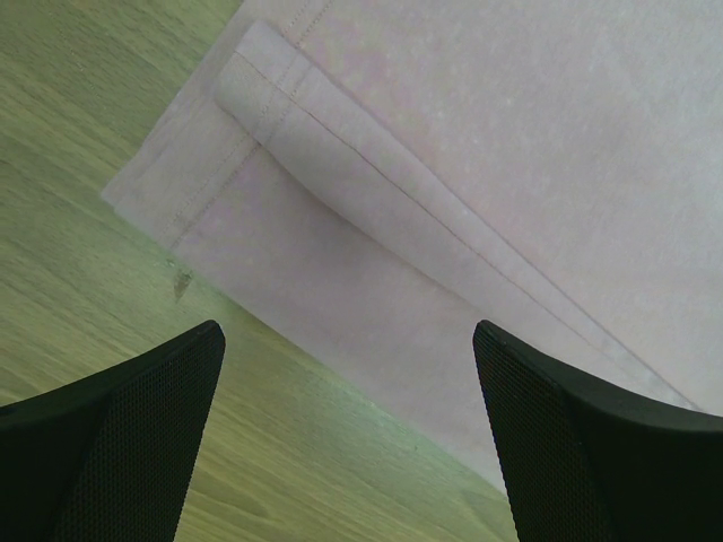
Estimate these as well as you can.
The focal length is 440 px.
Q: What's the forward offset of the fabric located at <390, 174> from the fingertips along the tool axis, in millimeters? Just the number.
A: 80
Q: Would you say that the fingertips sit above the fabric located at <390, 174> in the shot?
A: no
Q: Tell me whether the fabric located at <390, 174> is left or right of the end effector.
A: right
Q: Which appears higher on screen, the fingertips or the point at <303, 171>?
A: the point at <303, 171>
